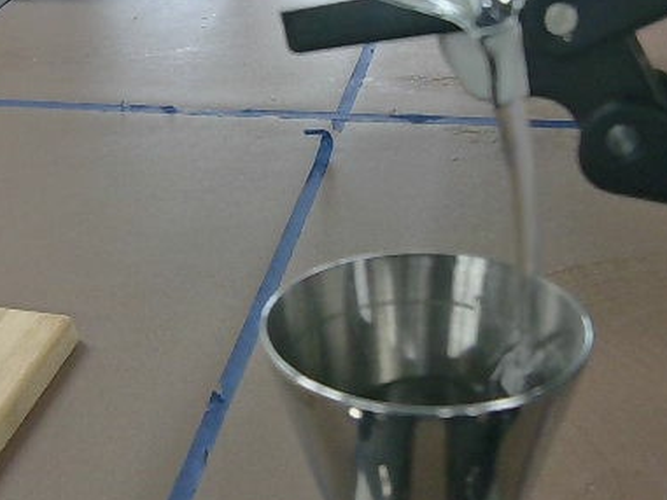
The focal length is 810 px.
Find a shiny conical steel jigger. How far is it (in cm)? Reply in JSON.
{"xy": [428, 368], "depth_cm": 19.6}
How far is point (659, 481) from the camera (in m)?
0.331
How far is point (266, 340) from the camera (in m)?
0.162
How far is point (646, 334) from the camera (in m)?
0.398
